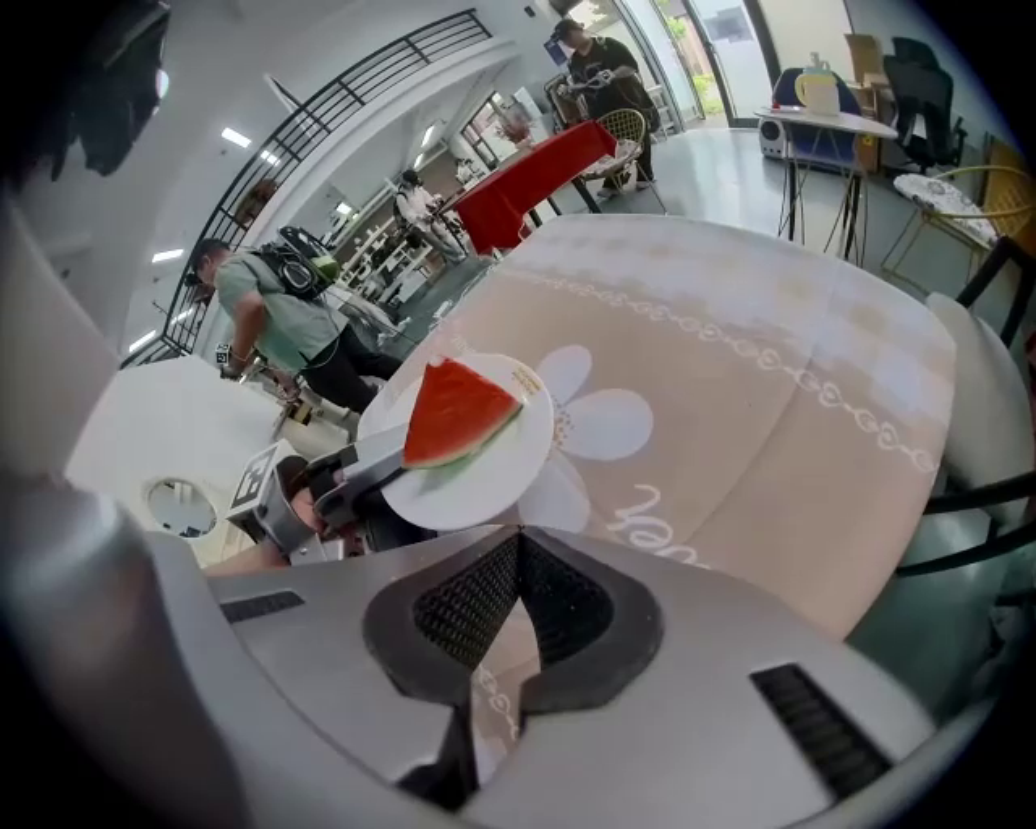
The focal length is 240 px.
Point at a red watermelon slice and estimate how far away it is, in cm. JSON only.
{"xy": [458, 410], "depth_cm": 15.2}
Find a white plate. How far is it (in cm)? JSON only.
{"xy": [465, 493], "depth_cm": 15.4}
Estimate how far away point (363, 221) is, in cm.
310.5
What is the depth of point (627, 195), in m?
1.769
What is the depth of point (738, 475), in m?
0.115
